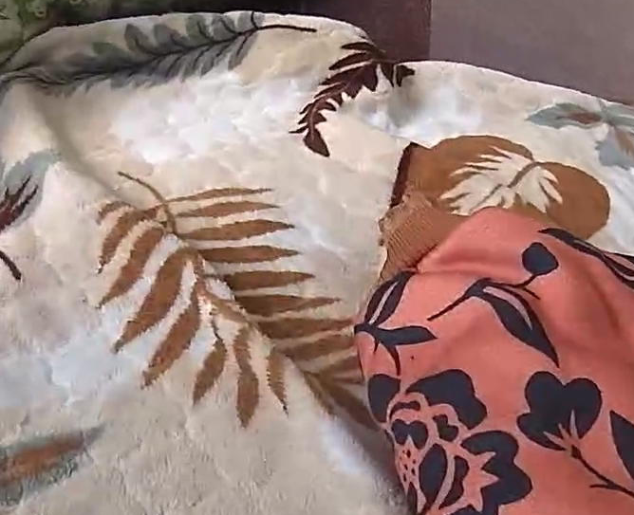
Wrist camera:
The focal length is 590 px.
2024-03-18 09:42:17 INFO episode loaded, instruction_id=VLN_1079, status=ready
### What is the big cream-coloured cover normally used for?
Keeping warm in bed

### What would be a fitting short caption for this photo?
Coral floral fabric on a leafy blanket

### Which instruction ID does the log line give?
VLN_1079

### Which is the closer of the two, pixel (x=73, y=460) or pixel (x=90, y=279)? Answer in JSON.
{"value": "pixel (x=73, y=460)"}

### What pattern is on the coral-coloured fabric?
Dark navy flowers and leaves

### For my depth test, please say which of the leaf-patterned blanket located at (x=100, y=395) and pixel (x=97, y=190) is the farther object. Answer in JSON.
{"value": "pixel (x=97, y=190)"}

